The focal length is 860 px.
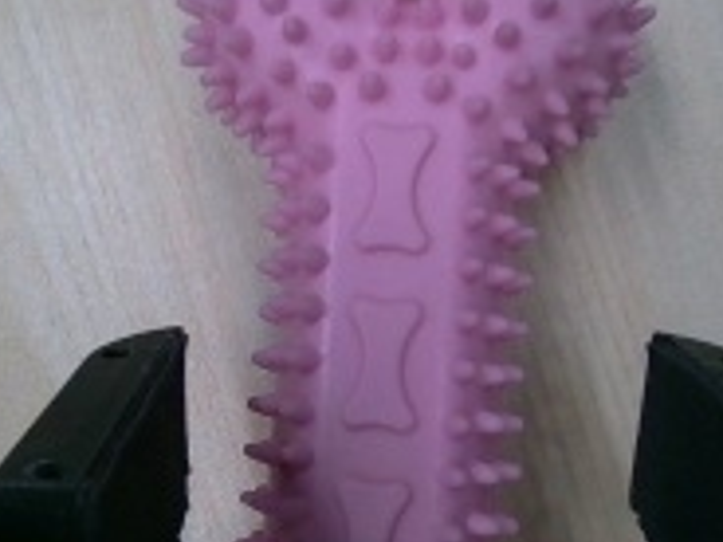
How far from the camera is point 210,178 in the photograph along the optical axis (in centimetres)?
13.2

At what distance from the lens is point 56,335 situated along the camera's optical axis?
0.131m

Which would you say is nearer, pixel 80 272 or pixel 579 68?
pixel 579 68

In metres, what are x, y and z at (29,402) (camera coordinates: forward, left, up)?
(0.130, 0.052, -0.021)

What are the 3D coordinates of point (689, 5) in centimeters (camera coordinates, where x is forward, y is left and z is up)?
(12.9, -4.8, 3.8)

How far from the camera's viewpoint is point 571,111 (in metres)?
0.108

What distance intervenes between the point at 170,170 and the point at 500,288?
5.8 cm

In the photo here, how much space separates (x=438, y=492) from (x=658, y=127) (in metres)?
0.065

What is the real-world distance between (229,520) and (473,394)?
46mm

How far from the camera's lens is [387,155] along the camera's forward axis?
0.103 m

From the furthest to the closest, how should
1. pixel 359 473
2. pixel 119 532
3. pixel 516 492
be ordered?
pixel 516 492, pixel 359 473, pixel 119 532

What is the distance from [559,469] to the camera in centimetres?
12.2

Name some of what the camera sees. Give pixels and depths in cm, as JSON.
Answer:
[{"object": "pink spiked bone-shaped chew toy", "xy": [390, 367], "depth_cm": 9.9}]

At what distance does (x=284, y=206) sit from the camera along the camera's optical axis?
4.14 inches

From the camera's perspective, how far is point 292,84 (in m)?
0.106

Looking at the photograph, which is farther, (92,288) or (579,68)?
(92,288)

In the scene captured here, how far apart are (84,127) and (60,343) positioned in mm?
34

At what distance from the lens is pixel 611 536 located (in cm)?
12.0
